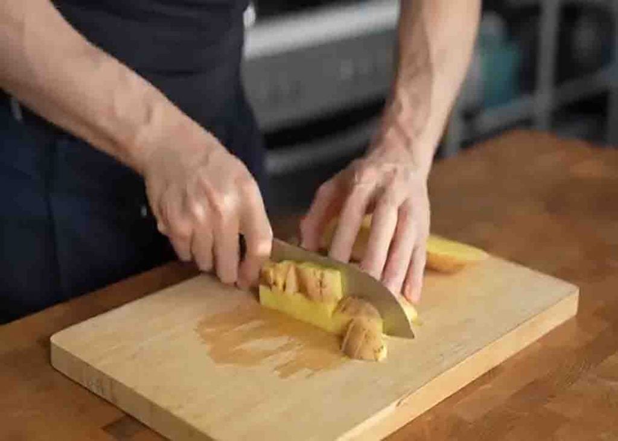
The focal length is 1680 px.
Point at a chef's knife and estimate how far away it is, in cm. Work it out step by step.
Pixel: (355, 286)
Opposite edges: (276, 238), (413, 332)
Size in pixels = √((413 − 276)² + (332 − 238)²) = 166 px
Physical size ≈ 15.0 cm
Distance = focal length × physical size ÷ size in pixels = 1680 × 15.0 ÷ 166 = 151.8 cm
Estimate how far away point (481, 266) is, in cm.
165.7
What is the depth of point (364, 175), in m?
1.66
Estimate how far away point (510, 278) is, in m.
1.64
